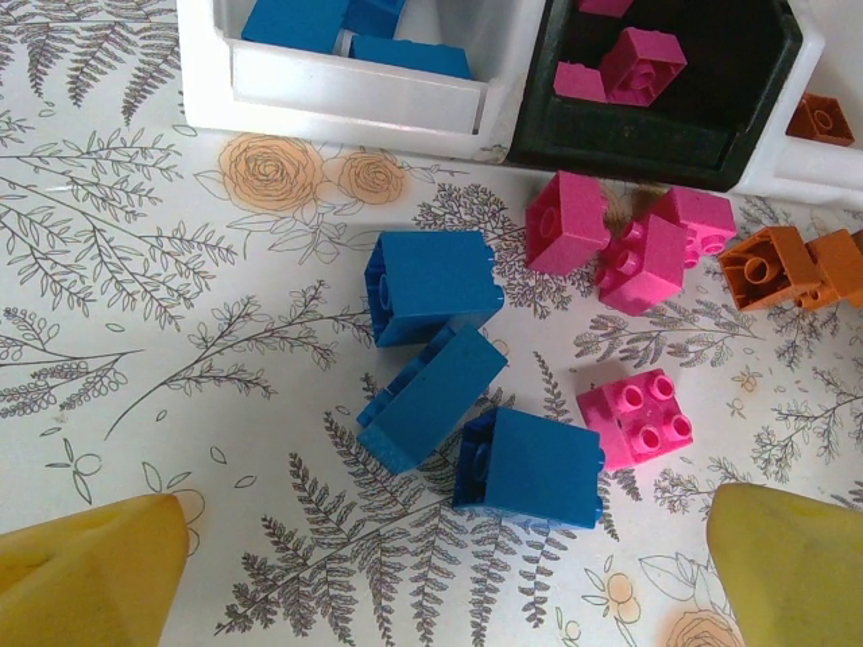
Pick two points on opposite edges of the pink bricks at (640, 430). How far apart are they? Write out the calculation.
Physical span ≈ 3.1 cm
Endpoints: (621, 380), (651, 458)
Apparent span = √((651 - 621)² + (458 - 380)²) = 84 px
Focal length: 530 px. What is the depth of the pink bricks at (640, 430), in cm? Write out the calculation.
Distance from the camera = focal length × physical span / apparent span = 530 × 3.1 / 84 = 19.6 cm
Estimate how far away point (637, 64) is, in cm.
26.0
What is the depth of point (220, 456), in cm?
16.9
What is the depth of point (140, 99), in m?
0.204
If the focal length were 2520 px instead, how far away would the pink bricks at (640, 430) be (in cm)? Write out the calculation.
Distance from the camera = focal length × physical span / apparent span = 2520 × 3.1 / 84 = 93.0 cm
